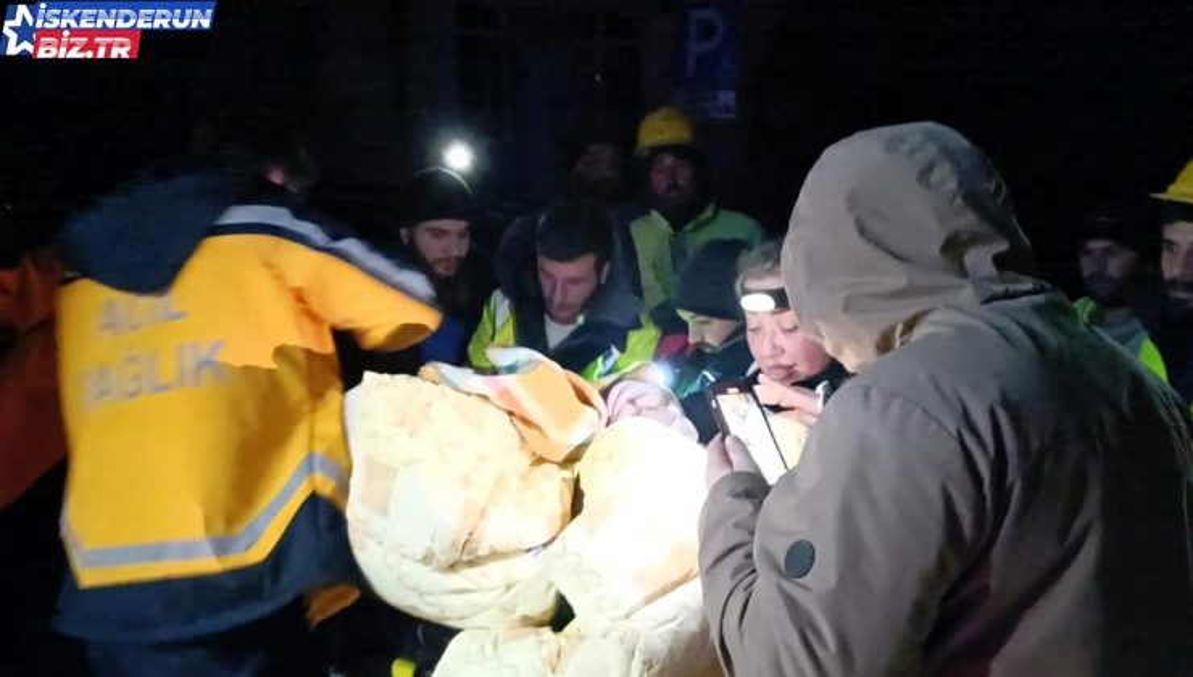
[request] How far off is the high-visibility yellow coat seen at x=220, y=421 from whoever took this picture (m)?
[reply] 2.67 meters.
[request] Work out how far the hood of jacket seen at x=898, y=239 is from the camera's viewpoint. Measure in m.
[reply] 2.04 meters.
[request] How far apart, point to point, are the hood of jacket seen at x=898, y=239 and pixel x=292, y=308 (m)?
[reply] 1.04 meters.
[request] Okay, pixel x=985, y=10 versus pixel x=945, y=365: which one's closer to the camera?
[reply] Pixel x=945, y=365.
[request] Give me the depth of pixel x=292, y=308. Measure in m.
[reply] 2.67 meters.
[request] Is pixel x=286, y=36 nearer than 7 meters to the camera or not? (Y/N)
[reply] Y.
